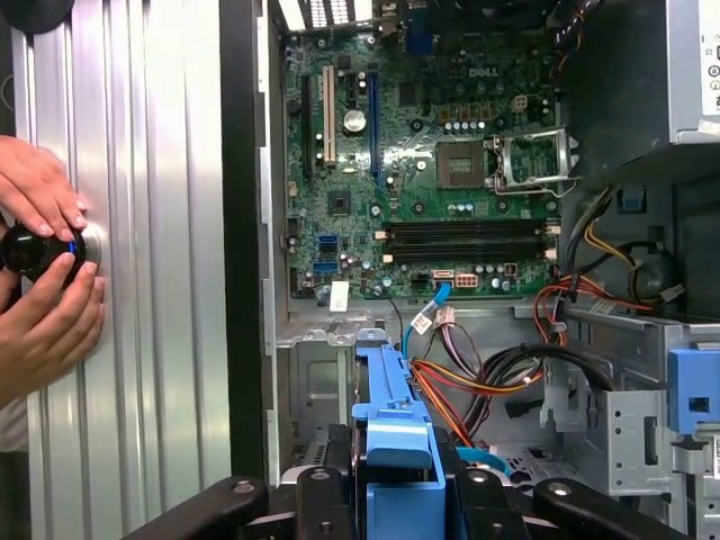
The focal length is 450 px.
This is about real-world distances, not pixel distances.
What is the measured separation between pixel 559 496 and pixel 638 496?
224 millimetres

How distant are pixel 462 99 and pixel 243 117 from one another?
227mm

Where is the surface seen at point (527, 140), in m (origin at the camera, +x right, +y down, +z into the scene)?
(0.147, -0.119, 0.389)

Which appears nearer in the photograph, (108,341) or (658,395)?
(658,395)

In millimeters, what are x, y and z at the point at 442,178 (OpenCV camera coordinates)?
(74, -87, 397)

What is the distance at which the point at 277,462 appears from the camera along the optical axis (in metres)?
0.258

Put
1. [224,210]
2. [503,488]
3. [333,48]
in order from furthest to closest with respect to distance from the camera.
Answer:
[333,48]
[224,210]
[503,488]

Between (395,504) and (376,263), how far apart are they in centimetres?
29.7

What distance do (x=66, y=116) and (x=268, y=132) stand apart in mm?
304

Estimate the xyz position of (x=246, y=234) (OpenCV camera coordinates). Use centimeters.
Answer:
(-6.4, -2.3, 25.0)

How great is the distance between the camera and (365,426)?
0.141 m

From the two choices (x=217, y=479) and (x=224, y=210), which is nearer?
(x=224, y=210)

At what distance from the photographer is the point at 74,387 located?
0.434m

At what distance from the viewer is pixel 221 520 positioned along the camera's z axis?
0.092 metres

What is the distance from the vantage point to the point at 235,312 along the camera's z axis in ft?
0.822

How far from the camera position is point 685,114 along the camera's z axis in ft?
0.831

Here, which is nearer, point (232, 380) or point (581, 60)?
point (232, 380)

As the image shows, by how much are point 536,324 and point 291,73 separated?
31.4 cm

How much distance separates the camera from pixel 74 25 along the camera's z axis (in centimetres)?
43.2

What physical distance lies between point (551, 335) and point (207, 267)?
12.65 inches

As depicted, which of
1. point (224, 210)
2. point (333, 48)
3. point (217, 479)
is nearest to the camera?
point (224, 210)

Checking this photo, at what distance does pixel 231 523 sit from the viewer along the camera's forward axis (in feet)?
0.305

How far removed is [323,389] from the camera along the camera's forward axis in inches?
16.52
